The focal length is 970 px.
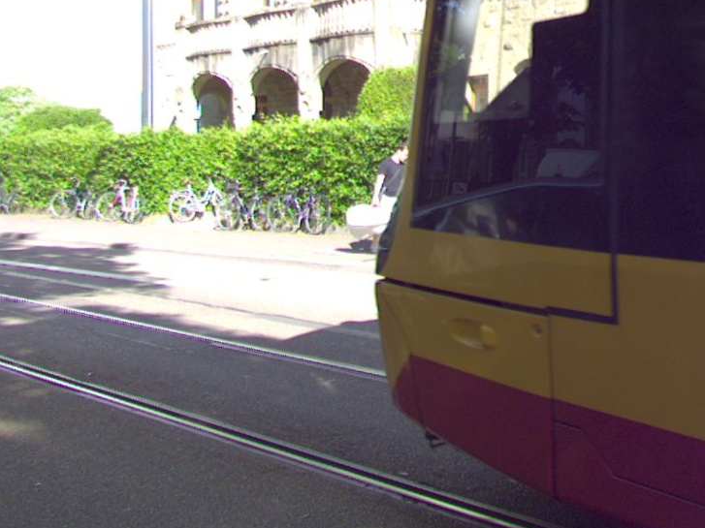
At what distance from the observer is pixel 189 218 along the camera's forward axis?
23.3 meters

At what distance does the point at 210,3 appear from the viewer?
1271 inches

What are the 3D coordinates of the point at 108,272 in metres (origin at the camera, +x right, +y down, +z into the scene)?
(-3.25, 0.06, 14.46)

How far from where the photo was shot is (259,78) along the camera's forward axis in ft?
88.8

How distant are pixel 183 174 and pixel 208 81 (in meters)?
6.83

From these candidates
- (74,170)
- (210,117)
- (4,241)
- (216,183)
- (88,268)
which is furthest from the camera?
(210,117)

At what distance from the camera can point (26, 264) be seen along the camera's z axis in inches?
647

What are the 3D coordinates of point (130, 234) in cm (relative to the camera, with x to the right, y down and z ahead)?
(-442, -66, 2139)

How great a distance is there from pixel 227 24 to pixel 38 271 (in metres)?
14.5

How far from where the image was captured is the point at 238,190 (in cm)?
2048

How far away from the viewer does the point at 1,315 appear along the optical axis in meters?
10.6

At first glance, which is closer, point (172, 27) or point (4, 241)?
point (4, 241)

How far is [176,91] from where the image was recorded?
30.1 metres

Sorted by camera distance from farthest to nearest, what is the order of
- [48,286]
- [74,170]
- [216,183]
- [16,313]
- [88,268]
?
1. [74,170]
2. [216,183]
3. [88,268]
4. [48,286]
5. [16,313]

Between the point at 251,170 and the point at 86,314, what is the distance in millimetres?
9857

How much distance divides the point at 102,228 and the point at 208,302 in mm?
13202

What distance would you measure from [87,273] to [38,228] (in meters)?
10.9

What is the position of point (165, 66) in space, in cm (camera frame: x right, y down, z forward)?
(-629, -667, 3474)

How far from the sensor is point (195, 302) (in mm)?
11030

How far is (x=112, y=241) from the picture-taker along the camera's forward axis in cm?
2021

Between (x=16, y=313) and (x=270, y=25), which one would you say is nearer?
(x=16, y=313)

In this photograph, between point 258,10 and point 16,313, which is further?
point 258,10

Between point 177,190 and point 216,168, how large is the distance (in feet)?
3.41
